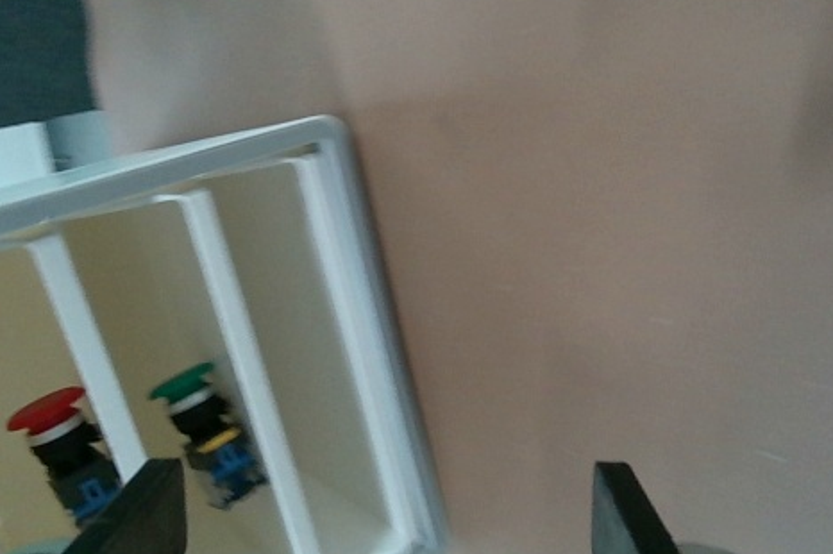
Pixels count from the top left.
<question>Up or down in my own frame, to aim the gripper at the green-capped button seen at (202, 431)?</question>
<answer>Down.</answer>
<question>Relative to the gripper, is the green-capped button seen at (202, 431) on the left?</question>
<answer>Yes.</answer>
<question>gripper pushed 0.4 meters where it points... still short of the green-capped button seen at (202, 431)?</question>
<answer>No.</answer>
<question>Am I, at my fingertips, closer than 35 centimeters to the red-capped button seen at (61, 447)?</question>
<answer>Yes.</answer>
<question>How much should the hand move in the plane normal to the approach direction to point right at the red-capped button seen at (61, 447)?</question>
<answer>Left: 0.185 meters, down: 0.065 meters.</answer>
